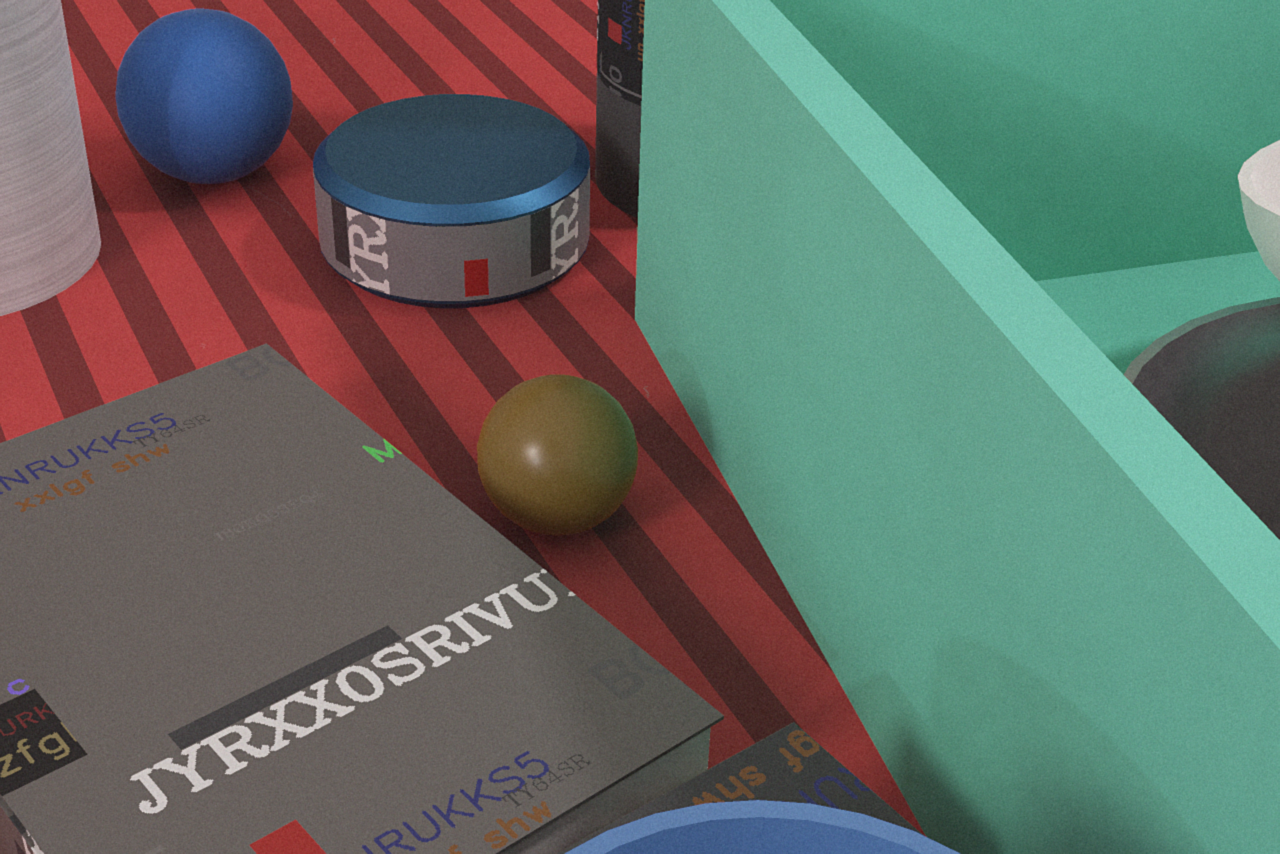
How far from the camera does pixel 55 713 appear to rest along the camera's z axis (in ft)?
1.128

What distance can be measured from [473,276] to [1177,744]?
0.991 feet

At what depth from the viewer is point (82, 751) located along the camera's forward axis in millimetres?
336

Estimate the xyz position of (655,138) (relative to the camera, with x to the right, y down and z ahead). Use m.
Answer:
(0.004, -0.079, 0.479)

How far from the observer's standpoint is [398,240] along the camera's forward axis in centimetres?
51.3

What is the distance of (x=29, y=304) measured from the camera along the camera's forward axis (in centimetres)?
52.3

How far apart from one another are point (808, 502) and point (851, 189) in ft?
0.271

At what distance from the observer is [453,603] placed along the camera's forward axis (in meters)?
0.374

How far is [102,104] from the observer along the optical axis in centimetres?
63.9

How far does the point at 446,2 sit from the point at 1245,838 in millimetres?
560

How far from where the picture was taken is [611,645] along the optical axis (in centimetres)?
36.5

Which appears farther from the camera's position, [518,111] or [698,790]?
[518,111]

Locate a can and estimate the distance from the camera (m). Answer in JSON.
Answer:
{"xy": [452, 200], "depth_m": 0.511}

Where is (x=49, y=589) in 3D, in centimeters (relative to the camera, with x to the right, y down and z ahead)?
(-12.6, 3.5, 37.4)

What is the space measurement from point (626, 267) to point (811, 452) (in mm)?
172

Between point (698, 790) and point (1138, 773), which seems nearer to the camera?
point (1138, 773)

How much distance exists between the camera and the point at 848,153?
352 mm

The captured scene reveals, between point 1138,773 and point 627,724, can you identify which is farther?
point 627,724
